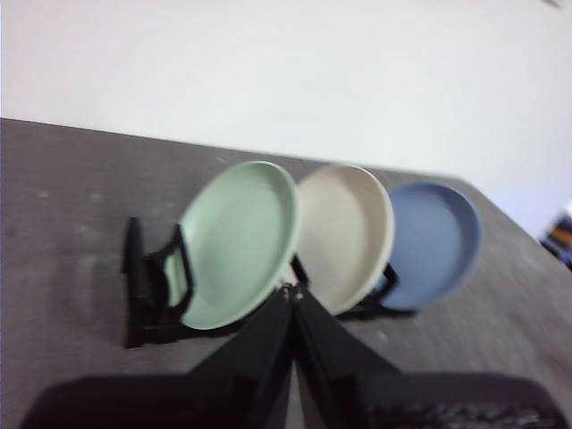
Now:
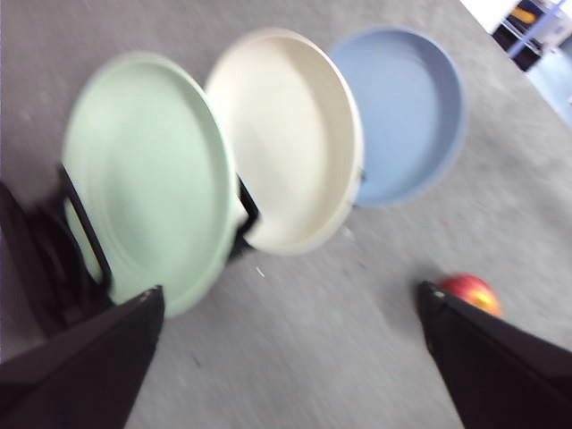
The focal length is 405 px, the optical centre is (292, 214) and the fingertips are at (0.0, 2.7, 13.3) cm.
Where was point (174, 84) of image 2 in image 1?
[270, 178]
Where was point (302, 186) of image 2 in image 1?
[344, 270]
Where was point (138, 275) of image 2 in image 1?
[203, 309]
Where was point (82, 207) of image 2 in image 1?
[187, 248]
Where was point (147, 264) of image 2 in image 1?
[212, 301]
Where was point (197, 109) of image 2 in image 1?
[282, 194]
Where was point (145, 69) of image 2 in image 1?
[251, 170]
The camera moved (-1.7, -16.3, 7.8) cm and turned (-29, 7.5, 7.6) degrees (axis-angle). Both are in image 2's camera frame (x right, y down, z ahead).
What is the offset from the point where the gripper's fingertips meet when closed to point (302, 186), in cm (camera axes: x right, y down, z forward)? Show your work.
In image 1: (344, 270)
Lens distortion: small
With the camera's turn undone = (344, 270) rotated by (29, -7.5, -7.6) degrees = (284, 54)
Shift in y = 54 − 186 = -132 px
Pixels from centre = 54 − 214 = -160 px
Depth = (focal length × move down − pixels from centre × move ahead) / shift = (405 × (-16.3) − (-160) × 7.8) / (-132) = (-6601.5 − (-1248)) / (-132) = -5353.5 / (-132) = 40.6 cm
Right of the camera = (x − centre x) × depth / focal length = (302 − 292) × 40.6 / 405 = 1.0 cm
Down from the camera = (y − centre y) × depth / focal length = (186 − 214) × 40.6 / 405 = -2.8 cm
From the fingertips = (right, down, depth) − fingertips = (1.0, -2.8, 40.6) − (0.0, 2.7, 13.3) = (1.0, -5.5, 27.3) cm
Between the fingers? no
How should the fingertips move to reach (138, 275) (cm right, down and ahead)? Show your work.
In image 1: (203, 309)
Lens distortion: small
With the camera's turn undone = (203, 309) rotated by (29, -7.5, -7.6) degrees = (144, 115)
Shift in y = 115 − 275 = -160 px
Pixels from centre = 115 − 214 = -99 px
Depth = (focal length × move down − pixels from centre × move ahead) / shift = (405 × (-16.3) − (-99) × 7.8) / (-160) = (-6601.5 − (-772.2)) / (-160) = -5829.3 / (-160) = 36.4 cm
Right of the camera = (x − centre x) × depth / focal length = (138 − 292) × 36.4 / 405 = -13.8 cm
Down from the camera = (y − centre y) × depth / focal length = (275 − 214) × 36.4 / 405 = 5.5 cm
From the fingertips = (right, down, depth) − fingertips = (-13.8, 5.5, 36.4) − (0.0, 2.7, 13.3) = (-13.8, 2.8, 23.1) cm
Between the fingers? no
